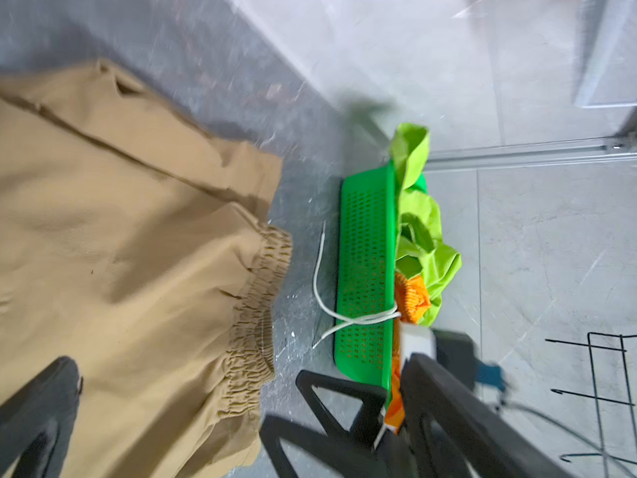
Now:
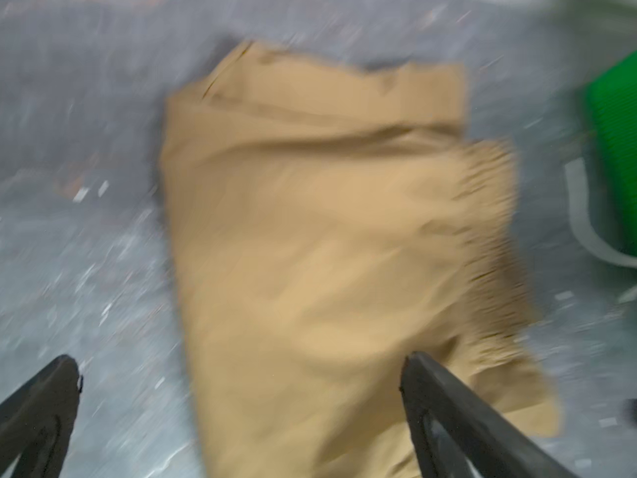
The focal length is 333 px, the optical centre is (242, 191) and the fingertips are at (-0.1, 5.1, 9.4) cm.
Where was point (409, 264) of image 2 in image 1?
[193, 321]
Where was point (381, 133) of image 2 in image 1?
[207, 194]
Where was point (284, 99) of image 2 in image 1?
[128, 141]
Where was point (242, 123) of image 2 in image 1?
[72, 148]
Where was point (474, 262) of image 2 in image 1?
[239, 326]
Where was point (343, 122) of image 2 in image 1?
[179, 179]
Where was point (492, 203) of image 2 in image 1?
[268, 277]
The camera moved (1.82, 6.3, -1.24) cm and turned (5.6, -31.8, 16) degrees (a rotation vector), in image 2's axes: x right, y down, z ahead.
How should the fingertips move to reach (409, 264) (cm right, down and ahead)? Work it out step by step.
In image 1: (193, 321)
Lens distortion: small
Corrected for the turn = (193, 321) rotated by (-5.6, 31.8, -16) degrees = (438, 359)
Shift in y = 359 - 264 = 95 px
Pixels from centre = 359 - 191 = 168 px
Depth = (focal length · move down - pixels from centre · move ahead) / shift = (333 · 6.3 - 168 · (-1.24)) / 95 = (2097.9 - (-208.32)) / 95 = 2306.22 / 95 = 24.3 cm
Right of the camera ≈ 12.3 cm
Down from the camera ≈ 5.0 cm
Offset = (right, down, depth) - fingertips = (12.3, 5.0, 24.3) - (-0.1, 5.1, 9.4) = (12.4, -0.1, 14.9) cm
If I closed now, would that point be between the fingertips? no
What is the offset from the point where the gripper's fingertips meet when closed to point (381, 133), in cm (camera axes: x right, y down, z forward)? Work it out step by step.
In image 1: (207, 194)
Lens distortion: small
Corrected for the turn = (207, 194) rotated by (-5.6, 31.8, -16) degrees = (408, 212)
Shift in y = 212 - 133 = 79 px
Pixels from centre = 212 - 191 = 21 px
Depth = (focal length · move down - pixels from centre · move ahead) / shift = (333 · 6.3 - 21 · (-1.24)) / 79 = (2097.9 - (-26.04)) / 79 = 2123.94 / 79 = 26.9 cm
Right of the camera ≈ 11.3 cm
Down from the camera ≈ -4.4 cm
Offset = (right, down, depth) - fingertips = (11.3, -4.4, 26.9) - (-0.1, 5.1, 9.4) = (11.4, -9.5, 17.5) cm
If I closed now, would that point be between the fingertips? no
